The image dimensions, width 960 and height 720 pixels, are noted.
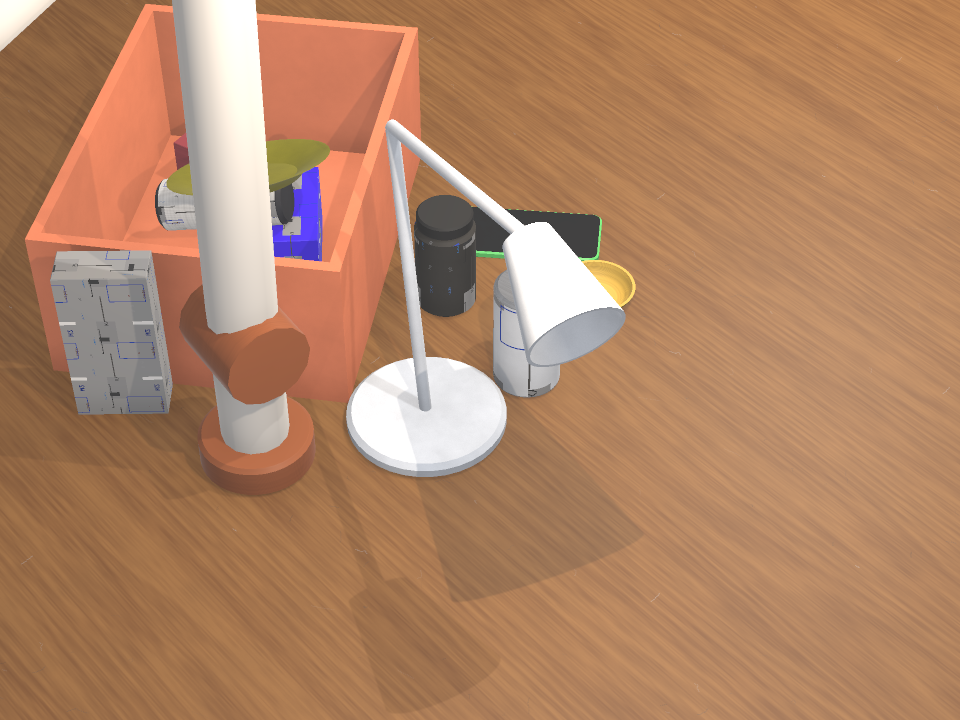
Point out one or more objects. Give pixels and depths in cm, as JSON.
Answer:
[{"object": "jar", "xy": [445, 255], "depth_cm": 186.4}]

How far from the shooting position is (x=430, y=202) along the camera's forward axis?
1875 millimetres

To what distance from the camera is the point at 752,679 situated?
5.249 ft

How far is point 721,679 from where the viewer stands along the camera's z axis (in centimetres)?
160.0

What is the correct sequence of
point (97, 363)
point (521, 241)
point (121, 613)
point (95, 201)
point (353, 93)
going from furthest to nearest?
point (353, 93) > point (95, 201) > point (97, 363) > point (121, 613) > point (521, 241)

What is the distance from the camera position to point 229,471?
173.2cm

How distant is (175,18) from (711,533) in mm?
672

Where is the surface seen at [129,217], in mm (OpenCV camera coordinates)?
(-377, -153, 2027)

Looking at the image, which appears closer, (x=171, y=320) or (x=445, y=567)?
(x=445, y=567)

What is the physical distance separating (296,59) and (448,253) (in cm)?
33.3

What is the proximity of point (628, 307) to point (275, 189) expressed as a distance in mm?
385

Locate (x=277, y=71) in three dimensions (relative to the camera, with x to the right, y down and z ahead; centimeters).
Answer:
(-22.2, -31.6, 206.1)

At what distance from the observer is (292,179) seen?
1835 mm

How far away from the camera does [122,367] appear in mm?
1785

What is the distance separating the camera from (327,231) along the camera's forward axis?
6.638 feet

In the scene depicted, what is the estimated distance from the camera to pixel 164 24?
2041 millimetres

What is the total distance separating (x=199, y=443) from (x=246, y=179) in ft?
1.07

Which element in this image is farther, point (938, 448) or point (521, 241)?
point (938, 448)
